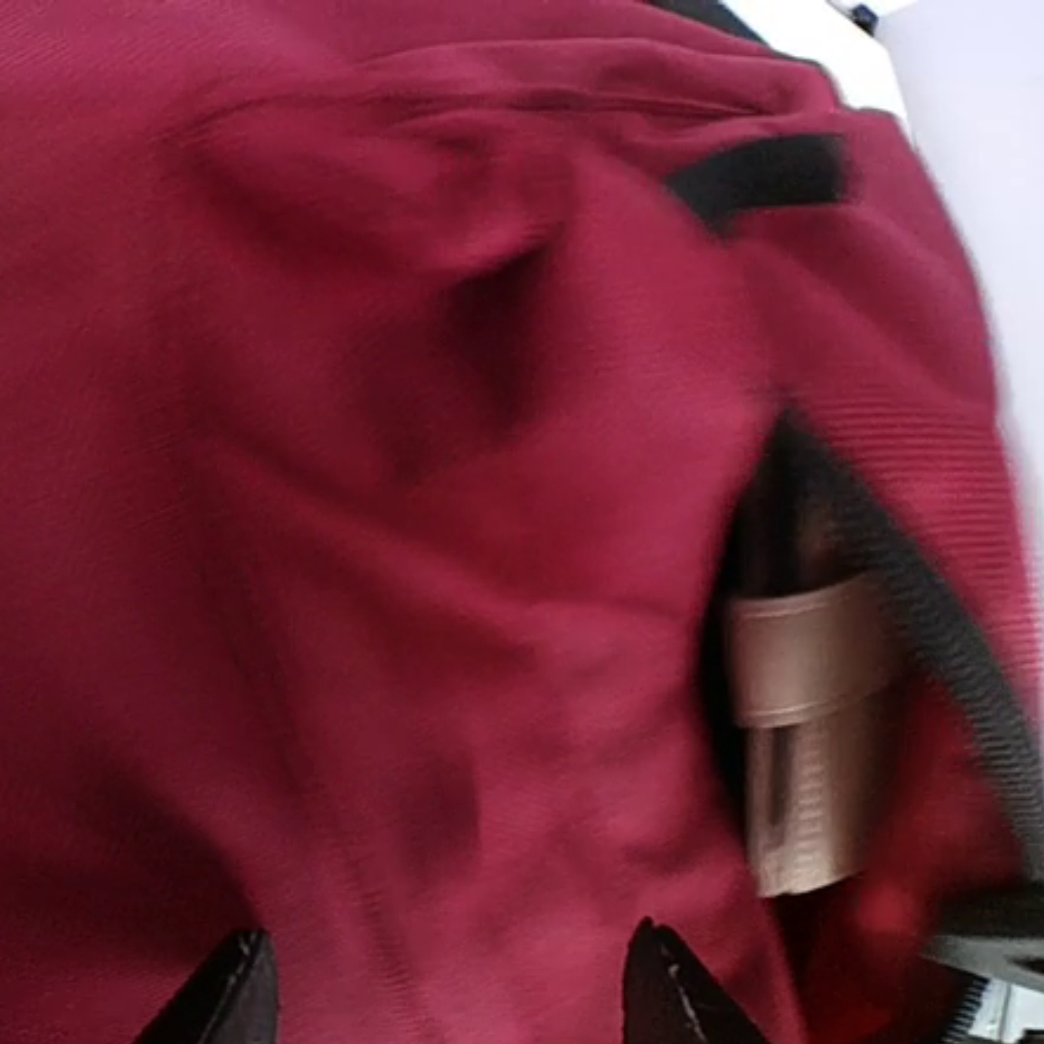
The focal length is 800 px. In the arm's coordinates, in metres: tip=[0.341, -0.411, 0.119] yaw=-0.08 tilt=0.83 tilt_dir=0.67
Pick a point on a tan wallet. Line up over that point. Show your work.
Tan wallet: pixel (818, 733)
Going straight down, the gripper lands at: (395, 923)
Error right in the image ≈ 0.053 m
Error up in the image ≈ 0.025 m
Image right, in the arm's axes = (cos(yaw), sin(yaw)) = (cos(-0.08), sin(-0.08)) = (0.997, -0.080)
Image up, in the arm's axes = (-sin(yaw), cos(yaw)) = (0.080, 0.997)
Move = error right × image right + error up × image up = 0.053 × (0.997, -0.080) + 0.025 × (0.080, 0.997) = (0.055, 0.021) m
Target = tip + move = (0.341, -0.411) + (0.055, 0.021) = (0.396, -0.390) m
Distance to move = √(0.055² + 0.021²) = 0.059 m
Lined up to begin with (within 0.02 m)? 0.059 ≥ 0.02, so no
